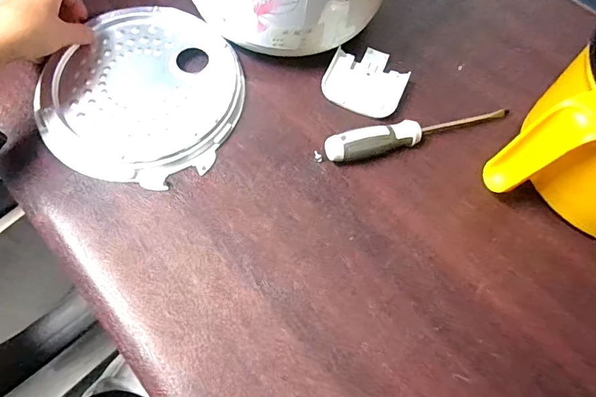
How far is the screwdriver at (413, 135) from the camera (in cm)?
42.7
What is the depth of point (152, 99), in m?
0.439
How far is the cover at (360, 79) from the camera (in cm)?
46.2
